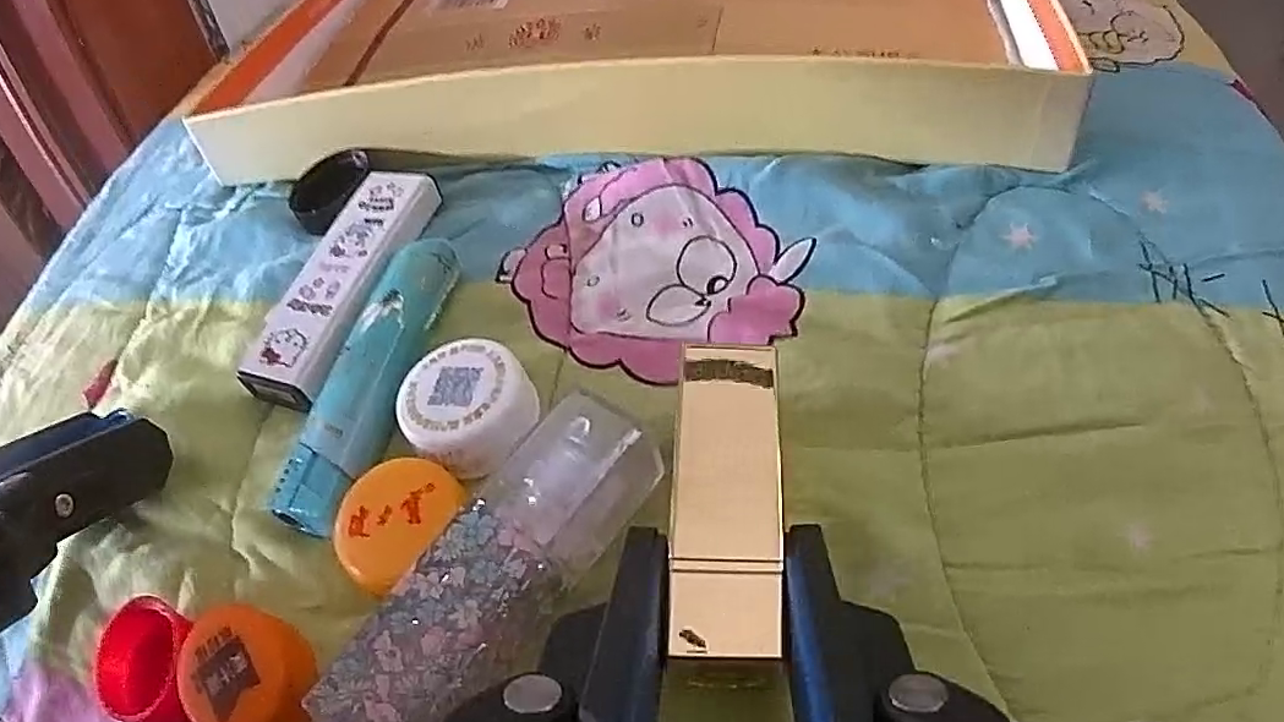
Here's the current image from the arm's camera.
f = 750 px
In this photo, of the gold box near (725, 529) and the shallow orange-rimmed box near (256, 120), the one closer to the camera is the gold box.
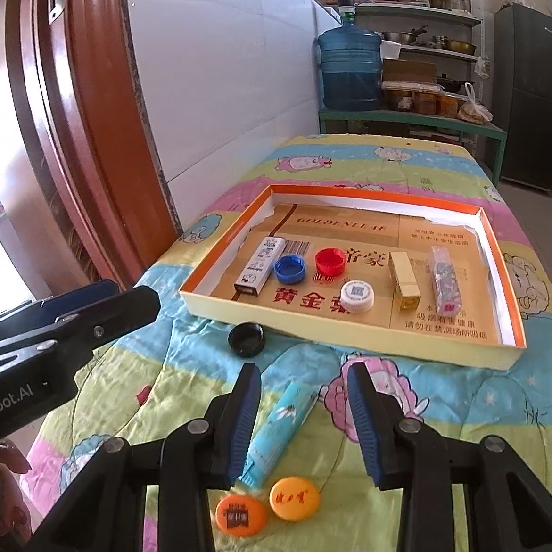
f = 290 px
In this photo, of the cartoon-print quilt near (158, 378) and the red cap near (331, 261), the one closer to the camera is the cartoon-print quilt.
